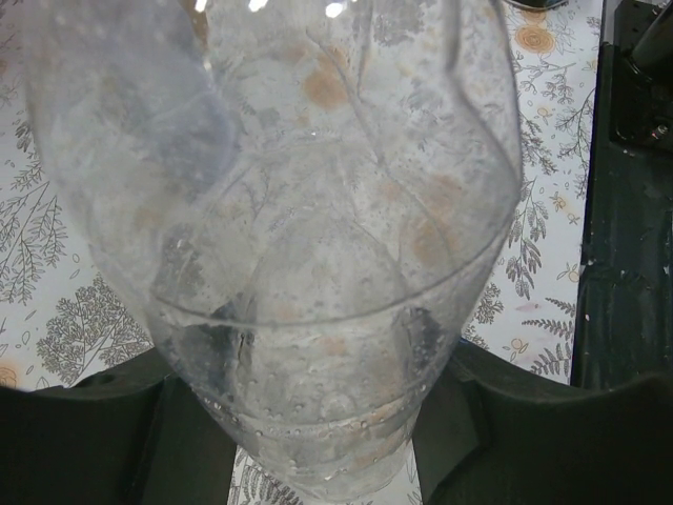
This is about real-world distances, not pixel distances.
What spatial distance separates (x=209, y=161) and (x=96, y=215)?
3.74 inches

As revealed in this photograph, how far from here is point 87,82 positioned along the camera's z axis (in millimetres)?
340

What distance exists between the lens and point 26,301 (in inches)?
10.82

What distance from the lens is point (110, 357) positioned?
0.263 metres

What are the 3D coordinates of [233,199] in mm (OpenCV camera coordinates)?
(-72, -44, 315)

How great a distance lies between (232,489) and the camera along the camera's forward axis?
0.773ft

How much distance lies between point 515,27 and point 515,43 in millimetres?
24

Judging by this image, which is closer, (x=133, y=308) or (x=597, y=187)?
(x=133, y=308)

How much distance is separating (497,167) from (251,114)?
217 mm

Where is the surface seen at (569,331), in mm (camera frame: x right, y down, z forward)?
(168, 52, 284)

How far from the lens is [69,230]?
29.7 cm

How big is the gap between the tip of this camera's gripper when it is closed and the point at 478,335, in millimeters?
171

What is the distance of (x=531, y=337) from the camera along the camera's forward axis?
28.2 centimetres

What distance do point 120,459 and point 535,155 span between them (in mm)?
373

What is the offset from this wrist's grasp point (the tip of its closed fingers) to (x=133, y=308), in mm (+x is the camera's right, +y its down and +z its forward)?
(-130, 17, 128)

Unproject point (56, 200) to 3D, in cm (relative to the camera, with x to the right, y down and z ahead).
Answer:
(-20.5, -4.2, 30.7)

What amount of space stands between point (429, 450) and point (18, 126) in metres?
0.395

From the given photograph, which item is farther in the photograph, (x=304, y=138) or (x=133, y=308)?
(x=304, y=138)

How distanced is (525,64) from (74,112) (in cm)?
40.9

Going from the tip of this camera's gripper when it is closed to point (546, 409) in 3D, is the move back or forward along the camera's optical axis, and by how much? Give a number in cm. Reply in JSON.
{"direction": "back", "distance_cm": 10.5}

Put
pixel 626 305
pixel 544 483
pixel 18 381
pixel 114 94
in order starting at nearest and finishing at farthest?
1. pixel 544 483
2. pixel 18 381
3. pixel 626 305
4. pixel 114 94

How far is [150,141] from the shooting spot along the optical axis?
1.083 ft

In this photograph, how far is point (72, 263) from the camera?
0.944 ft

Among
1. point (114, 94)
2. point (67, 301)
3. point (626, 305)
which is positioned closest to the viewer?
point (67, 301)

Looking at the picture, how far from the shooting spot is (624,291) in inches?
11.91

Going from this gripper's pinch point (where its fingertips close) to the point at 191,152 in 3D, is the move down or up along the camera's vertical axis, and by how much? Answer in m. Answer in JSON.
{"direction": "up", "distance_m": 0.101}
